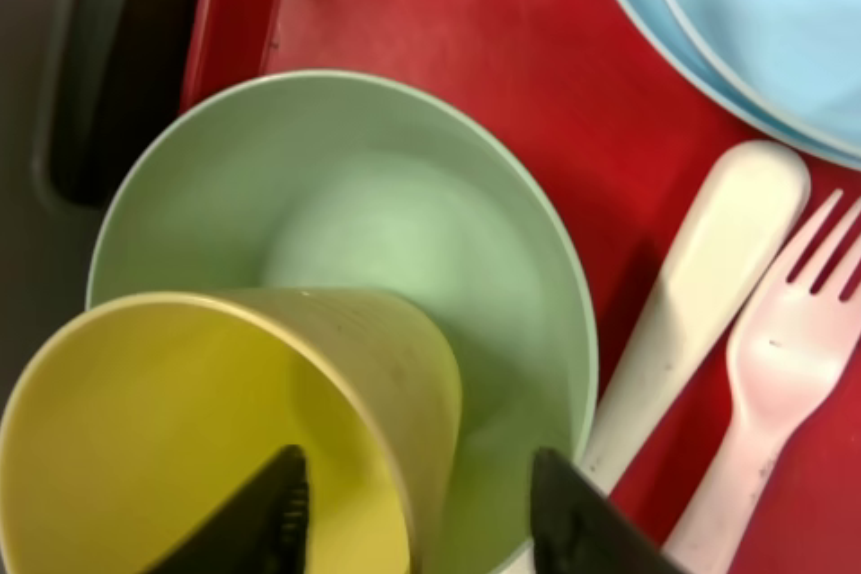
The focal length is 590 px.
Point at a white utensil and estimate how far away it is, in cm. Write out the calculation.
Location: (797, 331)
Endpoints: (729, 356), (820, 402)
Apparent size = sqrt((820 - 729)^2 + (402 - 356)^2) = 102 px
Actual size ≈ 2.3 cm
Depth = focal length * actual size / apparent size = 590 * 2.3 / 102 = 13.3 cm
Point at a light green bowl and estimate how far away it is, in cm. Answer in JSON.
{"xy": [326, 180], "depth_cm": 15.9}
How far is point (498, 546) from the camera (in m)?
0.12
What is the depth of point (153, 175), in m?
0.14
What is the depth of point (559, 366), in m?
0.14
